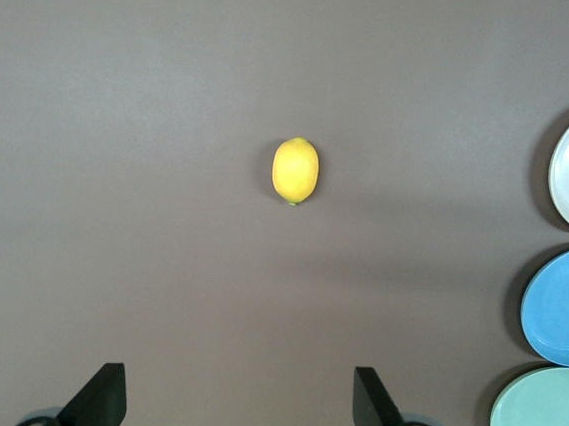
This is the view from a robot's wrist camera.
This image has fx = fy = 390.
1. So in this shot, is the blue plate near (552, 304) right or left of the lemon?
right
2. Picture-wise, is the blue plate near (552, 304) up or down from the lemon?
down
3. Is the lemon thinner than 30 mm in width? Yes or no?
no
